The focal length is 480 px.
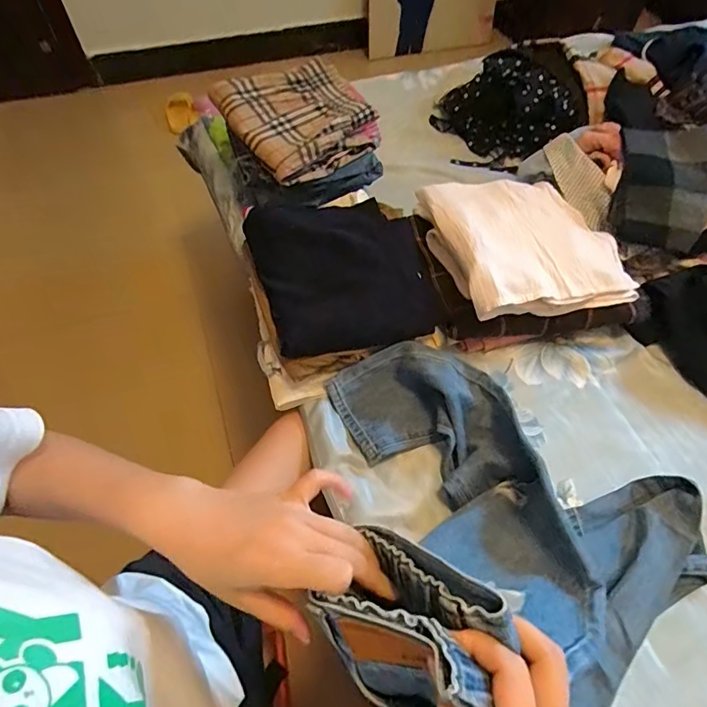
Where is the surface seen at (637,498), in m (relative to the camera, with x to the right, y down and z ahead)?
(0.380, 0.194, 0.633)

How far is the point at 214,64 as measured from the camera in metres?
2.01

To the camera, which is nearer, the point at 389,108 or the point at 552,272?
the point at 552,272

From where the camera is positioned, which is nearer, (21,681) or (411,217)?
(21,681)

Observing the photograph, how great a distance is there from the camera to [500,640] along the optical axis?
245 millimetres

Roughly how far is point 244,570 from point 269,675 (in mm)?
344

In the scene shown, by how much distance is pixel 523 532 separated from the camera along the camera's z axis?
0.56m

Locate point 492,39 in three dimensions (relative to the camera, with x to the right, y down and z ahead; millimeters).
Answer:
(625, -1412, 2112)

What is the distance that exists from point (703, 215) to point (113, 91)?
72.73 inches

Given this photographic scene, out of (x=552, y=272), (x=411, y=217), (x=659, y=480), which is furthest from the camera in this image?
(x=411, y=217)

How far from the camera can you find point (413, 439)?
0.68m

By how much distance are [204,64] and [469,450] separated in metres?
2.07

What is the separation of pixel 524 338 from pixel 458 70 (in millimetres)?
653

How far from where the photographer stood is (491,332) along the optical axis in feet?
2.40

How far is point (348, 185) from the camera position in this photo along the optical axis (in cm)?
84.1

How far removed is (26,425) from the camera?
341 millimetres

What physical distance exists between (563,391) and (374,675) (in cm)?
55.5

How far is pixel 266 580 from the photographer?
0.29 metres

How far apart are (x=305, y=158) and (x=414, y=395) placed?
1.364 ft

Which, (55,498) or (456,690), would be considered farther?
(55,498)

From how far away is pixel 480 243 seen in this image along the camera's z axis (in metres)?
0.70

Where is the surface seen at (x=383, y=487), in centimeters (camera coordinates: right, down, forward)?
(4.2, 18.5, 65.9)

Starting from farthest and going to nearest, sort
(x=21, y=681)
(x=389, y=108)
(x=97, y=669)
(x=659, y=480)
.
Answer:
(x=389, y=108) → (x=659, y=480) → (x=97, y=669) → (x=21, y=681)
